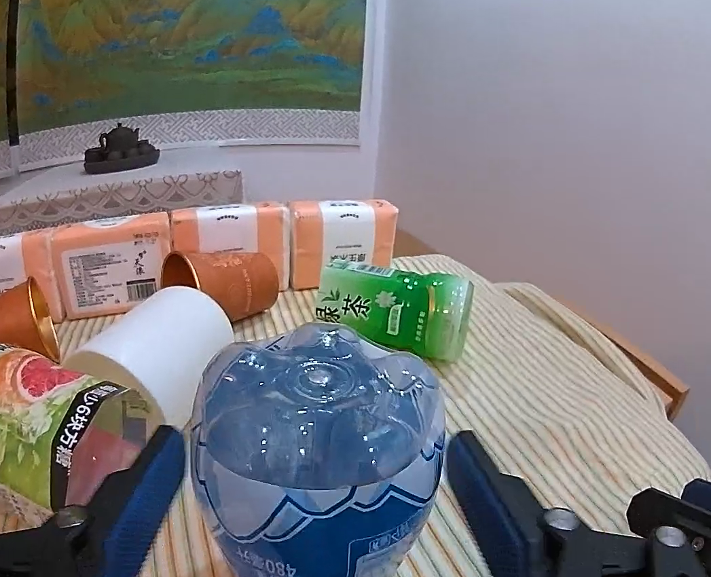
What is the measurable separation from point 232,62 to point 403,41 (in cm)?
71.0

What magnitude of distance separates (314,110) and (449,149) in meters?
0.656

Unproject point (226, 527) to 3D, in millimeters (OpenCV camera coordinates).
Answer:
(-27, 51, 75)

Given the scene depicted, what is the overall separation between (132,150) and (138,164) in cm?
6.3

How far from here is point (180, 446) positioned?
0.093 m

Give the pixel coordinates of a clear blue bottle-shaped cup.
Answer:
(318, 487)

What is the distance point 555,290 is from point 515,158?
39.1 centimetres

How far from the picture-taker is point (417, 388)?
97mm

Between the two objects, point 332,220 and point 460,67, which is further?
point 460,67

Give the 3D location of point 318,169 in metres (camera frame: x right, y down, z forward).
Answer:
(-0.158, -0.537, 1.820)

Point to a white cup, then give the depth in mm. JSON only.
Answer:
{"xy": [159, 347], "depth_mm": 200}

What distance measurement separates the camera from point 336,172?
73.19 inches

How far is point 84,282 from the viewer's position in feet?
1.059

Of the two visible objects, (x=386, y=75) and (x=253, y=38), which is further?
(x=386, y=75)

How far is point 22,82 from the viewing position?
111.8 cm

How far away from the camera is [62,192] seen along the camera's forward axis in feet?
2.742

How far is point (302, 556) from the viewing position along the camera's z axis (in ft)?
0.240

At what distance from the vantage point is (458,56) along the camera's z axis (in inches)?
49.25

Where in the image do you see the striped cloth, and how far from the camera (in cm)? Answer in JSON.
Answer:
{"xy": [553, 412], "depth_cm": 27.6}

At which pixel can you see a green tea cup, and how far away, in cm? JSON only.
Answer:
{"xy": [393, 310], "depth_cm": 31.5}

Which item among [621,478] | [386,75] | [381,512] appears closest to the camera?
[381,512]

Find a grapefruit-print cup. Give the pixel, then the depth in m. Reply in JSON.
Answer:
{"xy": [26, 422], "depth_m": 0.119}
